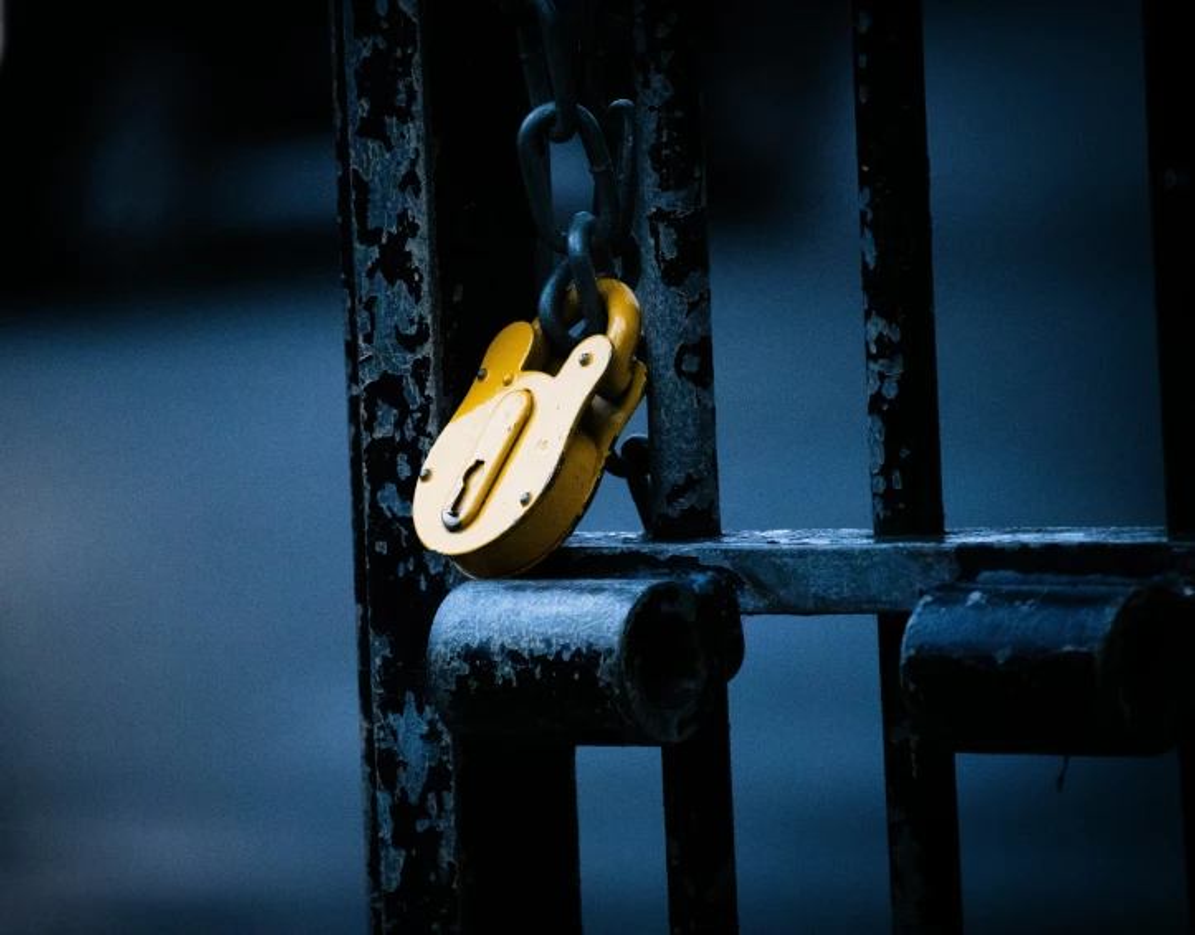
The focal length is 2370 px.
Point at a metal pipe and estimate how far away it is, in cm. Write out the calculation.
Pixel: (571, 659)
Edge pixels: (428, 656), (706, 666)
Size in pixels = sqrt((706 - 428)**2 + (666 - 656)**2) = 278 px
Real size ~ 8.4 cm
Depth = focal length * real size / size in pixels = 2370 * 8.4 / 278 = 71.6 cm
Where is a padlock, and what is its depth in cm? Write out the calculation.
Pixel: (529, 440)
Edge pixels: (453, 562), (628, 288)
Size in pixels = sqrt((628 - 453)**2 + (562 - 288)**2) = 325 px
Real size ~ 10.2 cm
Depth = focal length * real size / size in pixels = 2370 * 10.2 / 325 = 74.4 cm
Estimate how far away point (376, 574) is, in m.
0.79
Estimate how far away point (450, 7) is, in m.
0.79
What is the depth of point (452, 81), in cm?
79.1
